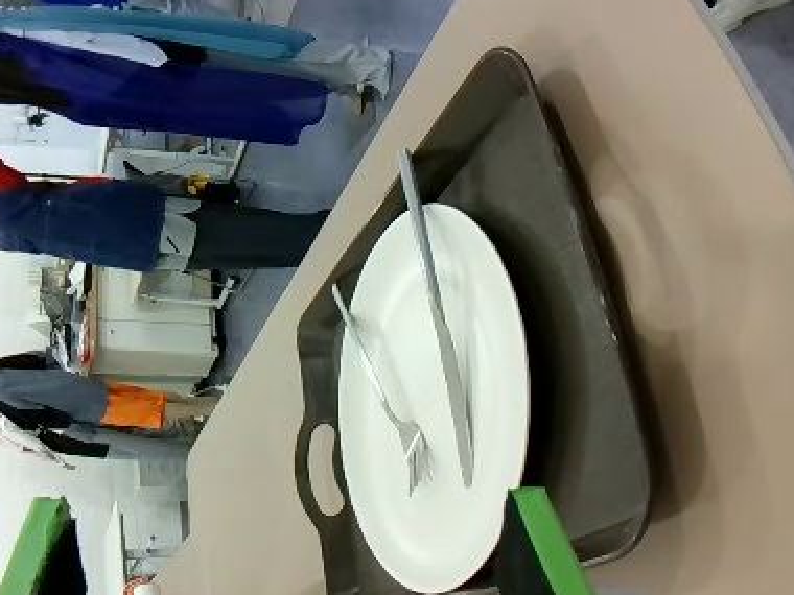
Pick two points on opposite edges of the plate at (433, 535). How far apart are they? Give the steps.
Physical span ~ 25.0 cm
Opposite edges: (434, 205), (434, 593)
Span in the image = 593 - 205 = 388 px
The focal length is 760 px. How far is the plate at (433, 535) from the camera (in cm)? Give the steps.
Depth = focal length * physical span / span in the image = 760 * 25.0 / 388 = 49.0 cm
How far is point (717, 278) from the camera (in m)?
0.294
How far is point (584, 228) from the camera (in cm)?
35.4
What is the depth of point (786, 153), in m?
0.261
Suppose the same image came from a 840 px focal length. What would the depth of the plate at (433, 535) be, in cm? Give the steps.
Depth = focal length * physical span / span in the image = 840 * 25.0 / 388 = 54.1 cm
